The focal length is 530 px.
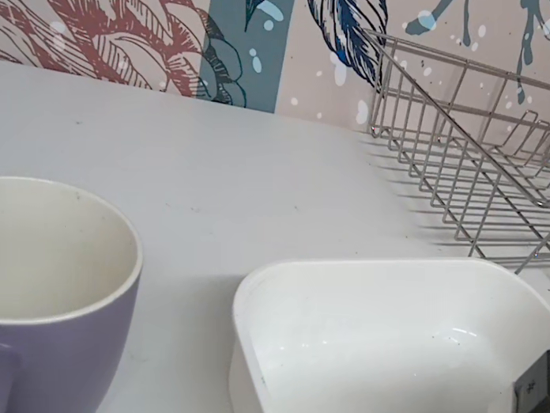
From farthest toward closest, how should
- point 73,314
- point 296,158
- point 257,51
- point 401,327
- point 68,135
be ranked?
point 257,51 > point 296,158 > point 68,135 > point 401,327 > point 73,314

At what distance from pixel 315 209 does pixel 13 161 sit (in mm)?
231

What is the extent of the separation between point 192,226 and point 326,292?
0.442 feet

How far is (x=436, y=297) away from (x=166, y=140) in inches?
11.20

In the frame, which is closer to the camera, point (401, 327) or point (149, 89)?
point (401, 327)

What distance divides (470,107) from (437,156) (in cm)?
9.0

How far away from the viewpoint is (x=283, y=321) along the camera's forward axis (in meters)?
0.349

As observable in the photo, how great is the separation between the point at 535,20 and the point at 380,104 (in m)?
0.240

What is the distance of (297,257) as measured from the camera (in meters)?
0.449

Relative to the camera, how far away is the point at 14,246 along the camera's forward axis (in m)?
0.280

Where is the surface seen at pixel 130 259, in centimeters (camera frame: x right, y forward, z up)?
(-5.9, 25.4, -2.2)

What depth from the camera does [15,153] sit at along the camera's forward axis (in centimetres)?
46.0

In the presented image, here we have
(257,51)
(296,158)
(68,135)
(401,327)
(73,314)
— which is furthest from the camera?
(257,51)

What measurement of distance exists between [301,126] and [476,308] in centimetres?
31.5

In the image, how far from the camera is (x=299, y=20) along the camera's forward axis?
0.616 meters

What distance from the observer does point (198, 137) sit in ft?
1.819

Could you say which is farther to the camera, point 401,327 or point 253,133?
point 253,133

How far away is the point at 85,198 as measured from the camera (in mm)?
272

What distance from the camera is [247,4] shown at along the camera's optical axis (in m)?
0.596

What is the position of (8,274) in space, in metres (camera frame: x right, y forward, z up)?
(-0.117, 0.285, -0.031)

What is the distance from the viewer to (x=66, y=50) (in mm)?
576

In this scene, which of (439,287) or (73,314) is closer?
(73,314)

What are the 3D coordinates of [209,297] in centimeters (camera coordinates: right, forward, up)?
(-4.1, 38.7, -5.9)
